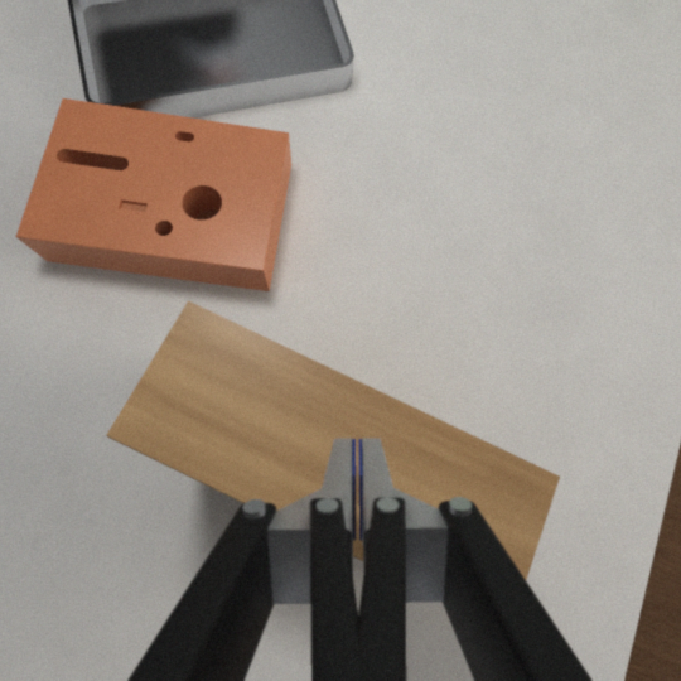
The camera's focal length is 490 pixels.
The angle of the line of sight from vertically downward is 15 degrees.
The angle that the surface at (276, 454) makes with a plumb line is 90 degrees.
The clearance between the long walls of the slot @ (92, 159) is 0.01 m.
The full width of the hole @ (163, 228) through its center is 0.01 m.
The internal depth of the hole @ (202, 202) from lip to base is 0.03 m.
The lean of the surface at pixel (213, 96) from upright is 0 degrees.
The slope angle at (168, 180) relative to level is 0 degrees.
